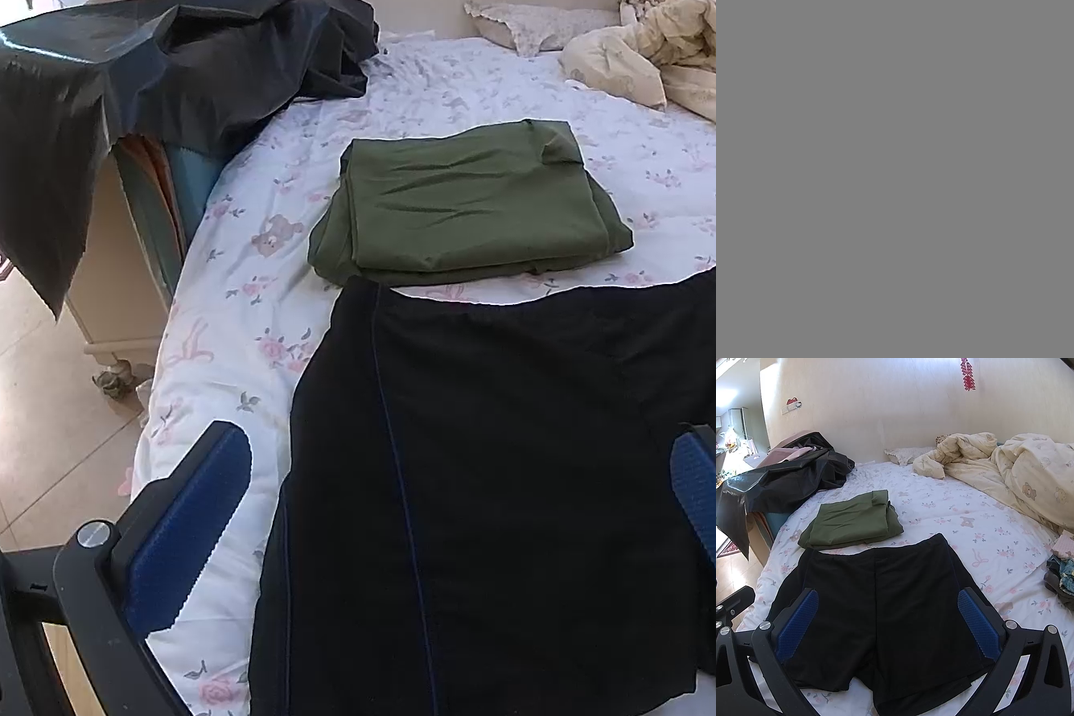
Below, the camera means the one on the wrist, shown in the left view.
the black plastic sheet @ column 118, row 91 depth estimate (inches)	15
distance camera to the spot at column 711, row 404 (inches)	12
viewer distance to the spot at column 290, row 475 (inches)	12
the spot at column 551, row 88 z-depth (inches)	35
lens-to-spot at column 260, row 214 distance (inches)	22
